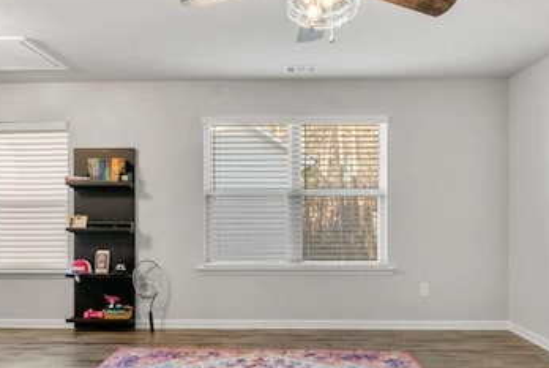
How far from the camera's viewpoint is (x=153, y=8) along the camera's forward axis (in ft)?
11.0

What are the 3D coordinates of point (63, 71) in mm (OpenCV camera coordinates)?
(-1937, -1019, 4768)

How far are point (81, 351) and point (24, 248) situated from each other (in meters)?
1.51

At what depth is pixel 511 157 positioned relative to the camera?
5.07 m

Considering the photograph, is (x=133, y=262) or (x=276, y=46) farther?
(x=133, y=262)

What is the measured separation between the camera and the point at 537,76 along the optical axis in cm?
460

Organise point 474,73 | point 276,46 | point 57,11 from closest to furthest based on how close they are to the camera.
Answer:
point 57,11
point 276,46
point 474,73

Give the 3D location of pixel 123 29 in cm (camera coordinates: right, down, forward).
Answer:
(-107, -109, 370)

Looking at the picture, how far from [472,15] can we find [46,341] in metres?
4.33

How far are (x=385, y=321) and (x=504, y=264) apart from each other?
1.30m

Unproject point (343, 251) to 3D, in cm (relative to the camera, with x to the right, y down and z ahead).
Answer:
(69, 69, 514)

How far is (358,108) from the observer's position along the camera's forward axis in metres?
5.16

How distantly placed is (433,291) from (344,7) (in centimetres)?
347

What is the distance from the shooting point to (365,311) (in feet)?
16.6

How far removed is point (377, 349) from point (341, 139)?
2.06 metres

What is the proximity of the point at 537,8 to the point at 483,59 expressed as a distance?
1.09 m

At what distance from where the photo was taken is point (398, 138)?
16.9 feet

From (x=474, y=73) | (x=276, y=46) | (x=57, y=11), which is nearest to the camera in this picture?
(x=57, y=11)

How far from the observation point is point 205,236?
202 inches

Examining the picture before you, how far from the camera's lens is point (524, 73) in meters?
4.82

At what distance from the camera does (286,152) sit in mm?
5176

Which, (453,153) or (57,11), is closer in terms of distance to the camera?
(57,11)

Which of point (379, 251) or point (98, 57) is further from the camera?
point (379, 251)
